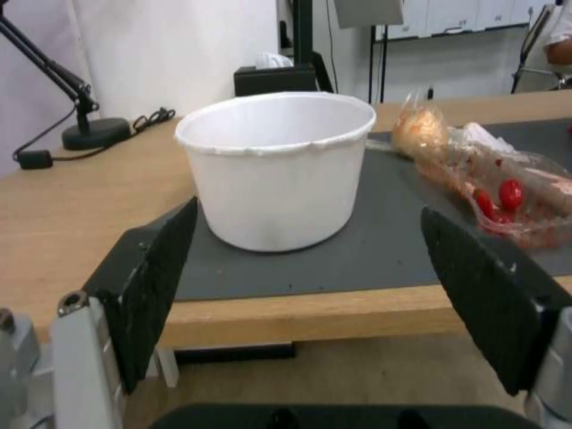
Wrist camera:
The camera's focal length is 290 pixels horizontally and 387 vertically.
From the viewpoint of this photo, pixel [491, 65] is 289 centimeters away.
From where the picture was taken, pixel [155, 260] is about 9 centimeters away.
Depth-wise, pixel [366, 126] exceeds pixel [107, 360] by 21 centimeters.
The distance from the camera to pixel [133, 222] is 38 centimeters.
The range from the camera to pixel [87, 210] is 42 centimeters.
Looking through the camera, pixel [197, 173] is about 30 centimeters away.
Between pixel [133, 222] and pixel [197, 173], the distance is 15 centimeters.
